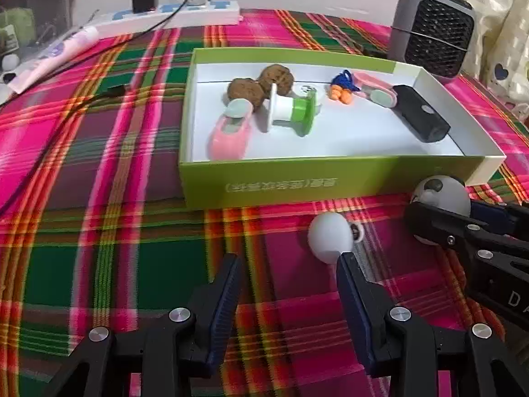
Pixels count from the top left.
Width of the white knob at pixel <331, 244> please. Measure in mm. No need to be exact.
25 millimeters
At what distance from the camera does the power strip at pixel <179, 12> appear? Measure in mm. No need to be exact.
333 millimeters
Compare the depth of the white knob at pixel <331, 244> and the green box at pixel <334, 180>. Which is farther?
the green box
